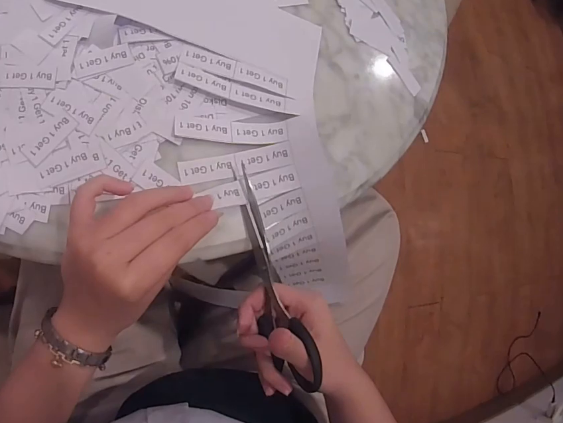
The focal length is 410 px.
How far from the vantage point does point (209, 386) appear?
33.3 cm

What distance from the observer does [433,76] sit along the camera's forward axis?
1.184 feet

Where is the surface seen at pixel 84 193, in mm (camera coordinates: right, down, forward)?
(-108, -11, 207)

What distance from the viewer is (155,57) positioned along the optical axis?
0.853ft

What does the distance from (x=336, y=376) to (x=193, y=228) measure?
143mm

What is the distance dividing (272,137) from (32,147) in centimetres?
16.3

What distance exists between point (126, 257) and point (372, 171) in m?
0.204

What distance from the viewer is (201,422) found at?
259 millimetres

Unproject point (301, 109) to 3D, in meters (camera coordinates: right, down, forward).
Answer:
(0.017, -0.072, 0.288)

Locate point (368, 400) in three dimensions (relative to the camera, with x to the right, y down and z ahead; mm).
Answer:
(74, 136, 280)

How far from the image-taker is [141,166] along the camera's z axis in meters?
0.253

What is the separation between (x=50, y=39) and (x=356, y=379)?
32.2cm

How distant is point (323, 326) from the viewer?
0.268 metres

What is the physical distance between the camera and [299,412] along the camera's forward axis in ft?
1.186

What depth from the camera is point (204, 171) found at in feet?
0.885

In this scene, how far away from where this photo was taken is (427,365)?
1217 millimetres

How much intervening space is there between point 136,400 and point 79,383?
8.9cm
